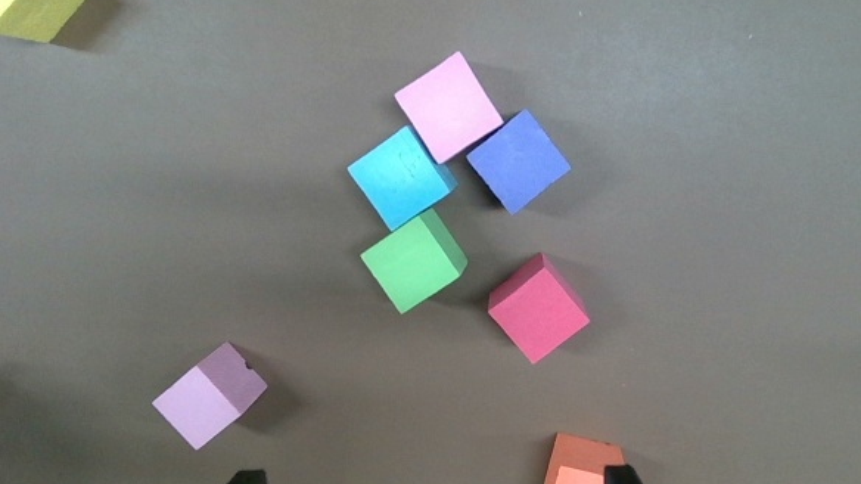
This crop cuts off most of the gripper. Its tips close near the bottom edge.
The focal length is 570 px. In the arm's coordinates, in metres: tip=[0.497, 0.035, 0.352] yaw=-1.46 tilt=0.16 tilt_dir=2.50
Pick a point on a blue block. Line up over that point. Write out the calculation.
Blue block: at (398, 176)
Where the gripper would land: (500, 241)
Gap right in the image ~ -0.077 m
Gap up in the image ~ 0.063 m
Image right, in the arm's axes = (cos(yaw), sin(yaw)) = (cos(-1.46), sin(-1.46)) = (0.111, -0.994)
Image up, in the arm's axes = (-sin(yaw), cos(yaw)) = (0.994, 0.111)
Move = gap right * image right + gap up * image up = -0.077 * (0.111, -0.994) + 0.063 * (0.994, 0.111) = (0.054, 0.084) m
Goal = tip + move = (0.497, 0.035) + (0.054, 0.084) = (0.551, 0.119) m
Length of the move = sqrt(0.054**2 + 0.084**2) = 0.100 m
Lined up before moving (within 0.02 m)? 0.100 >= 0.02, so no
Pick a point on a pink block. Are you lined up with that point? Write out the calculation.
Pink block: at (447, 105)
Where the gripper would land: (500, 241)
Gap right in the image ~ -0.036 m
Gap up in the image ~ 0.116 m
Image right, in the arm's axes = (cos(yaw), sin(yaw)) = (cos(-1.46), sin(-1.46)) = (0.111, -0.994)
Image up, in the arm's axes = (-sin(yaw), cos(yaw)) = (0.994, 0.111)
Move = gap right * image right + gap up * image up = -0.036 * (0.111, -0.994) + 0.116 * (0.994, 0.111) = (0.111, 0.049) m
Goal = tip + move = (0.497, 0.035) + (0.111, 0.049) = (0.608, 0.084) m
Length of the move = sqrt(0.111**2 + 0.049**2) = 0.121 m
Lined up (within 0.02 m)? 0.121 >= 0.02, so no
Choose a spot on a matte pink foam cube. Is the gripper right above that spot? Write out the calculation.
Matte pink foam cube: at (538, 309)
Where the gripper would land: (500, 241)
Gap right in the image ~ 0.033 m
Gap up in the image ~ -0.045 m
Image right, in the arm's axes = (cos(yaw), sin(yaw)) = (cos(-1.46), sin(-1.46)) = (0.111, -0.994)
Image up, in the arm's axes = (-sin(yaw), cos(yaw)) = (0.994, 0.111)
Move = gap right * image right + gap up * image up = 0.033 * (0.111, -0.994) + (-0.045) * (0.994, 0.111) = (-0.041, -0.038) m
Goal = tip + move = (0.497, 0.035) + (-0.041, -0.038) = (0.456, -0.003) m
Length of the move = sqrt((-0.041)**2 + (-0.038)**2) = 0.056 m
Lined up (within 0.02 m)? 0.056 >= 0.02, so no
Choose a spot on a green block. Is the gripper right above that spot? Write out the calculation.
Green block: at (417, 260)
Where the gripper would land: (500, 241)
Gap right in the image ~ -0.064 m
Gap up in the image ~ -0.004 m
Image right, in the arm's axes = (cos(yaw), sin(yaw)) = (cos(-1.46), sin(-1.46)) = (0.111, -0.994)
Image up, in the arm's axes = (-sin(yaw), cos(yaw)) = (0.994, 0.111)
Move = gap right * image right + gap up * image up = -0.064 * (0.111, -0.994) + (-0.004) * (0.994, 0.111) = (-0.011, 0.063) m
Goal = tip + move = (0.497, 0.035) + (-0.011, 0.063) = (0.486, 0.098) m
Length of the move = sqrt((-0.011)**2 + 0.063**2) = 0.064 m
Lined up (within 0.02 m)? 0.064 >= 0.02, so no
